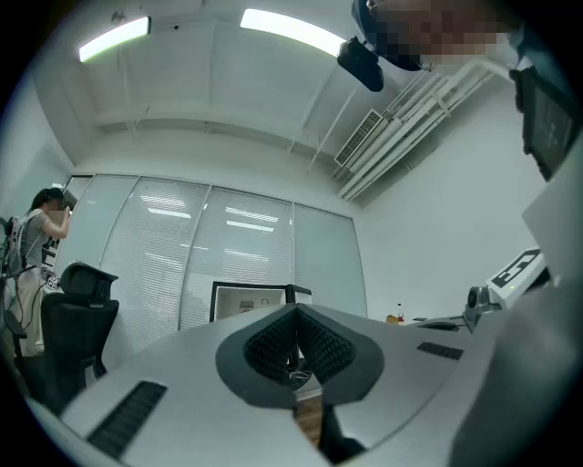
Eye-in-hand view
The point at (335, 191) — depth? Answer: 2.30 m
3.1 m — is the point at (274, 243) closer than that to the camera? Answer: yes
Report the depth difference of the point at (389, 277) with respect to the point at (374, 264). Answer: -0.26 m
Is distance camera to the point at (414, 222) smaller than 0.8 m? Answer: no
